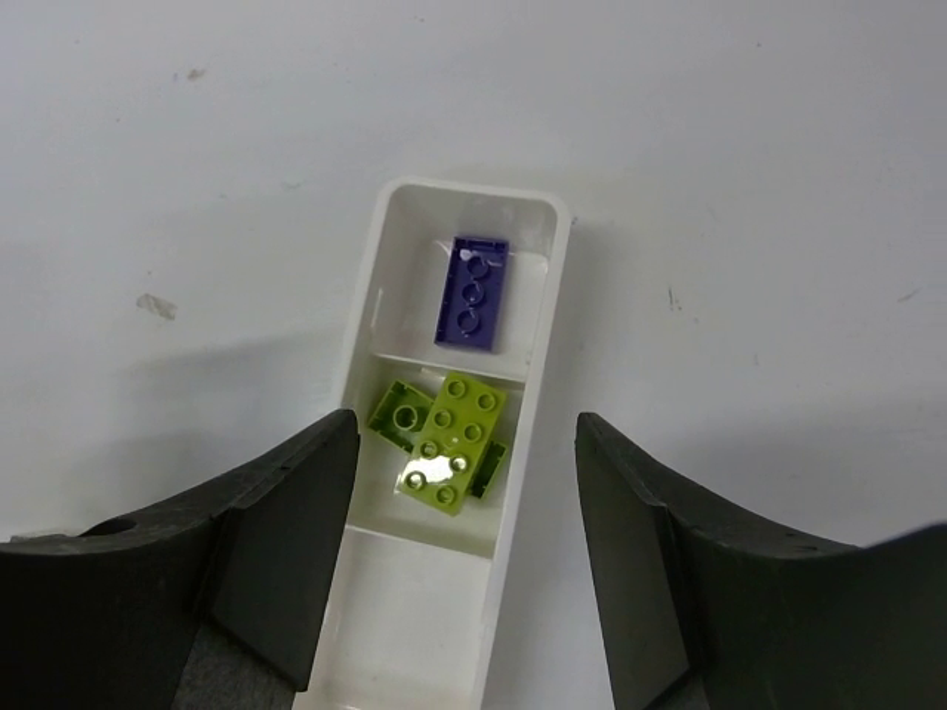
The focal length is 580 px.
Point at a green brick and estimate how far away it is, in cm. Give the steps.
Position in the image: (452, 447)
Edges: (433, 507), (487, 385)
Size in the image = sqrt((487 - 433)**2 + (507 - 385)**2) = 133 px
Actual size ~ 6.2 cm
Distance from the camera = focal length * actual size / size in the image = 580 * 6.2 / 133 = 27.0 cm
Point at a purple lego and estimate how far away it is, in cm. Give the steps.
Position in the image: (468, 317)
Edges: (462, 345), (483, 239)
Size in the image = sqrt((483 - 462)**2 + (345 - 239)**2) = 108 px
Actual size ~ 6.2 cm
Distance from the camera = focal length * actual size / size in the image = 580 * 6.2 / 108 = 33.3 cm
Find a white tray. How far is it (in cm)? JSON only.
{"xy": [409, 627], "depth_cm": 30.7}
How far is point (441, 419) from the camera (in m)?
0.28
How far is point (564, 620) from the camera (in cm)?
29.8
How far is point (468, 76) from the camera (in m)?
0.37
